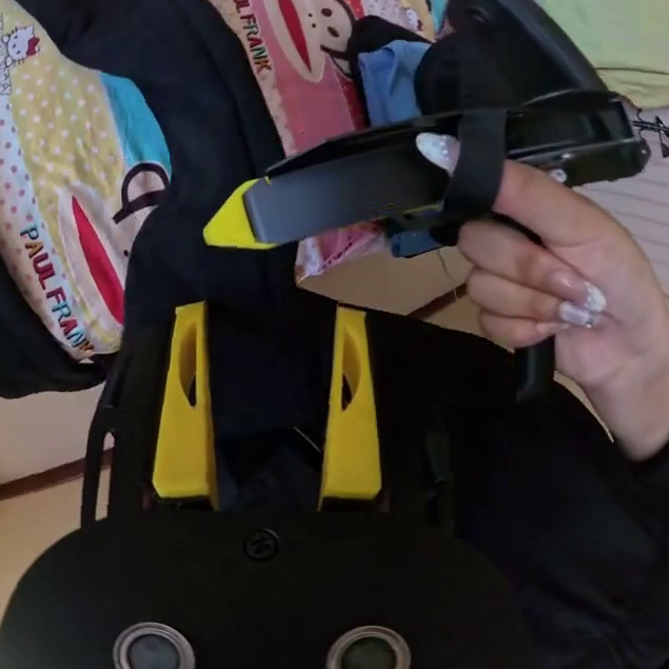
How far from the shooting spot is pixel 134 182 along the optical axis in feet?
0.744

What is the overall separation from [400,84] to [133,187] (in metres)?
0.339

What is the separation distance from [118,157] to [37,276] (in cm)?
15.0

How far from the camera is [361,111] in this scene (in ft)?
1.165

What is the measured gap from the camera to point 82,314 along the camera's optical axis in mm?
231

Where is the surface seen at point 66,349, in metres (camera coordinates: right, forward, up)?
(-0.286, 0.234, -0.022)

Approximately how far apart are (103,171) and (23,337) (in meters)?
0.196

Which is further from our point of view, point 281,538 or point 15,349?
point 15,349

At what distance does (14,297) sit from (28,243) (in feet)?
0.188

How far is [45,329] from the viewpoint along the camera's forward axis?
0.208 m

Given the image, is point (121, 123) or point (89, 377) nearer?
point (121, 123)

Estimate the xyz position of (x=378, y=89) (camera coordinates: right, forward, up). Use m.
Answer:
(0.070, 0.291, 0.298)

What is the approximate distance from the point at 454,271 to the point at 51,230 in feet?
5.555

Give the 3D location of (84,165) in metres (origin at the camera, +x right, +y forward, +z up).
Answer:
(-0.240, 0.190, 0.167)

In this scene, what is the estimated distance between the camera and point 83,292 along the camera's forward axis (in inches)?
8.93

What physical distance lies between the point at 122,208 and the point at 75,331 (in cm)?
14.2

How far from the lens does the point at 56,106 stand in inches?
5.72

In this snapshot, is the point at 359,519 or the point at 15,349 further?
the point at 15,349

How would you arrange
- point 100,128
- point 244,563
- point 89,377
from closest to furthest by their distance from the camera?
point 244,563 → point 100,128 → point 89,377

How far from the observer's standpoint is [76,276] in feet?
0.715

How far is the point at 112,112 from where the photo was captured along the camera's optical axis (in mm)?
186

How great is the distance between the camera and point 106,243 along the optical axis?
22.8cm

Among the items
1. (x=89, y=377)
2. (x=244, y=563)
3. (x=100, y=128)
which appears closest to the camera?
(x=244, y=563)
